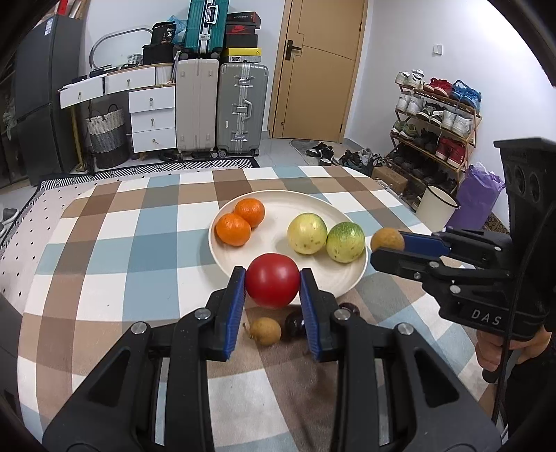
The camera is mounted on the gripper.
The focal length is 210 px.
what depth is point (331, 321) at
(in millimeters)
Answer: About 72 mm.
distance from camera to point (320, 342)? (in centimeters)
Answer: About 6.4 cm.
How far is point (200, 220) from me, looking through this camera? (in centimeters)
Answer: About 32.8 cm.
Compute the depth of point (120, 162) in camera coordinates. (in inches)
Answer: About 58.4 in.
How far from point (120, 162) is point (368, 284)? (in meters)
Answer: About 1.992 m.
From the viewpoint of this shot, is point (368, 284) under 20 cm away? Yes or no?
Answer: No.
